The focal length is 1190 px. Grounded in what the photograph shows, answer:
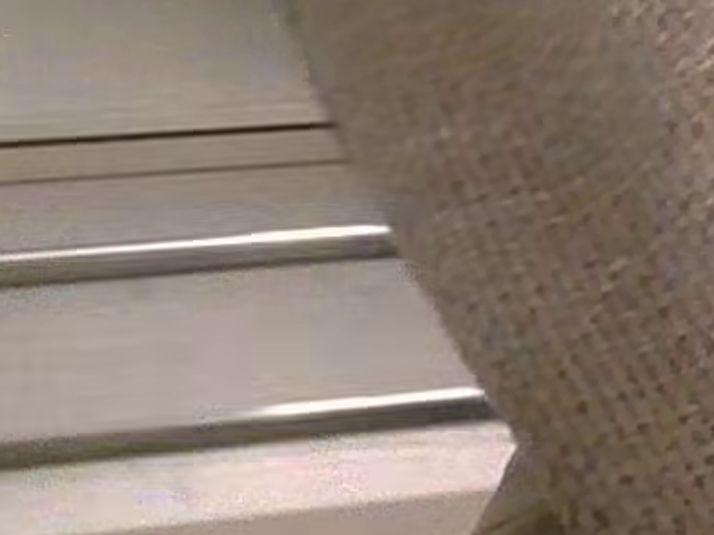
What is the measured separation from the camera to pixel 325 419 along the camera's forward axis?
0.296m

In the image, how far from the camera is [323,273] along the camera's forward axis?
0.301m

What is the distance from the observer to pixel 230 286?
30.2cm

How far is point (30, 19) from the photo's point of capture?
0.306m

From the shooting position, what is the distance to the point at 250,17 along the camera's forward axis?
11.97 inches

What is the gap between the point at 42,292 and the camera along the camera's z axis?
30.4cm

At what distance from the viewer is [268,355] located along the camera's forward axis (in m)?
0.299

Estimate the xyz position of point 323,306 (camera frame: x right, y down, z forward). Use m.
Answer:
(-0.007, 0.010, 0.300)

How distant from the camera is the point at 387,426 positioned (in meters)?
0.295

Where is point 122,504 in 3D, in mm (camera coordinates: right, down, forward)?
(-52, 56, 297)

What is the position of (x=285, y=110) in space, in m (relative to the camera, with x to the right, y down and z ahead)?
(-0.016, -0.038, 0.301)

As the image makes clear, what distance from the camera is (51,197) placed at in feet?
0.999
